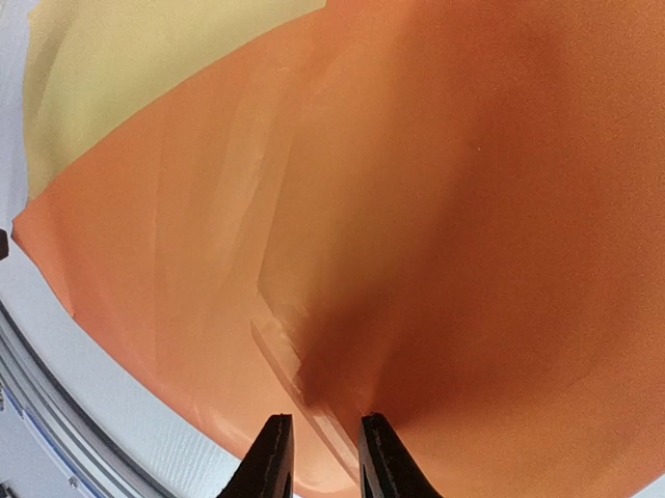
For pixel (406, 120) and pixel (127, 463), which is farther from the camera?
Pixel (127, 463)

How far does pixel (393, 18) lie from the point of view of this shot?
~10.3 cm

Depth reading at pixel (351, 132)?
~11.2 cm

